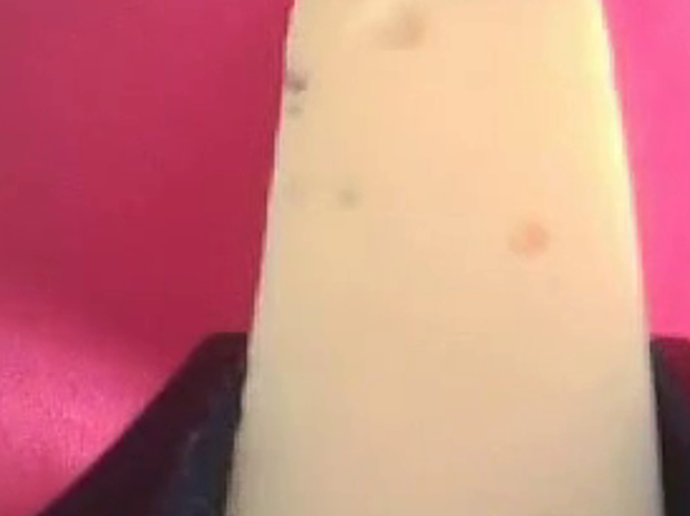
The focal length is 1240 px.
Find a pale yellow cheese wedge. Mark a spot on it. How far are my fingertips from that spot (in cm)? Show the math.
Where the fingertips would meet: pixel (457, 430), depth ≈ 12.0 cm
Pale yellow cheese wedge: pixel (449, 446), depth ≈ 10.1 cm
Forward = object depth - fingertip depth = 10.1 - 12.0 = -1.9 cm
Right of the fingertips ≈ -0.1 cm
Down from the fingertips ≈ -0.4 cm
Straight-line distance = √(forward² + right² + down²) = √((-1.9)² + (-0.1)² + (-0.4)²) = 1.9 cm
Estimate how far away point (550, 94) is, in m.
0.123
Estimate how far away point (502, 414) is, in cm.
10.2
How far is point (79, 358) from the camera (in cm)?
14.1
